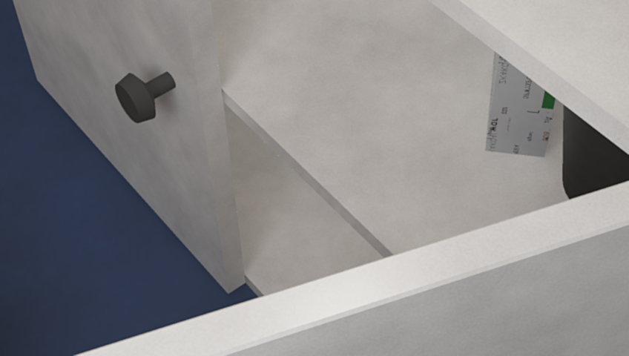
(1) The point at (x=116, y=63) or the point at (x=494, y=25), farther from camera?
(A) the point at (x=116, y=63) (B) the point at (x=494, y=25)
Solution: A
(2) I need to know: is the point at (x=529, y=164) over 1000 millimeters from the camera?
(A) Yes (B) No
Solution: B
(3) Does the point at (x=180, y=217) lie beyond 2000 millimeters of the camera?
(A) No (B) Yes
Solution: A
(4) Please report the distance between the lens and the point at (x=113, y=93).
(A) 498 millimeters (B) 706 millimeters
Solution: B
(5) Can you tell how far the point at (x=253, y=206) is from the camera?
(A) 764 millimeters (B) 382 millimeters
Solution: A
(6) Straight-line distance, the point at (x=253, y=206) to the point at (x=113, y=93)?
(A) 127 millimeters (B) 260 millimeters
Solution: A
